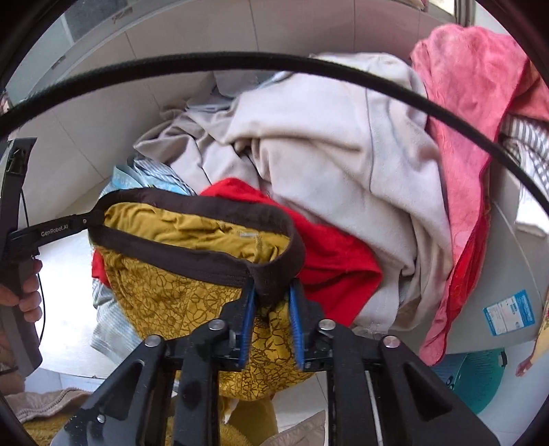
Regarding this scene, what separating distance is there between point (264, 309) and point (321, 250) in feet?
0.211

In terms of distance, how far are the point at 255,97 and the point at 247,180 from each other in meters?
0.100

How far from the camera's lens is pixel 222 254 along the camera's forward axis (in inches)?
6.28

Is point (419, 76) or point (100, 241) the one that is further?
point (100, 241)

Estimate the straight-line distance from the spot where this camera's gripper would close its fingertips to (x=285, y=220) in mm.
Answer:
52

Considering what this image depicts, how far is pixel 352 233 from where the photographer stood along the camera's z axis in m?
0.148

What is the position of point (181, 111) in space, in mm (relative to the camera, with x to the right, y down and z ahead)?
(-140, -181, 264)

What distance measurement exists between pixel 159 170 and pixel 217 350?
26.4 cm

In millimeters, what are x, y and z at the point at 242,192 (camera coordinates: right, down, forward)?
(-28, -33, 185)

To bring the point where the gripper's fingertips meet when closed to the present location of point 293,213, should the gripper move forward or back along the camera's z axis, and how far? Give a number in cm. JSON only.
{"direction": "forward", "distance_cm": 3.7}

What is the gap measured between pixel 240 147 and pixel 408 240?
18.9 cm

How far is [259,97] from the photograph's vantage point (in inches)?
7.94

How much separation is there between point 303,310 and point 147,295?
0.507ft

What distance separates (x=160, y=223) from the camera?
0.201 metres

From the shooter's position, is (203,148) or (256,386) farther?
(203,148)

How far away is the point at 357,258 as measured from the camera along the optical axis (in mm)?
152

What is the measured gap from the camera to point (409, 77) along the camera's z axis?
13.3 centimetres

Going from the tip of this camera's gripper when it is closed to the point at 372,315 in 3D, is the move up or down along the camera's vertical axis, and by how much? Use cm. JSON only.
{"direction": "down", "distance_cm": 3.3}

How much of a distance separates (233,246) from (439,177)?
0.180 metres

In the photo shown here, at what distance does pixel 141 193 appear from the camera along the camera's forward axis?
22.4cm

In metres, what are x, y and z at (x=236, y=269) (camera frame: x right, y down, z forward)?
(-0.026, 0.028, 0.147)

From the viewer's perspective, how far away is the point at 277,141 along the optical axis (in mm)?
177

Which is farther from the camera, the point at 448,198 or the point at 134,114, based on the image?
the point at 134,114

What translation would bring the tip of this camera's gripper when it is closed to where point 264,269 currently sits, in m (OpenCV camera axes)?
(-0.006, -0.016, -0.021)

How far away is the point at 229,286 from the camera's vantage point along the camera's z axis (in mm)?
149
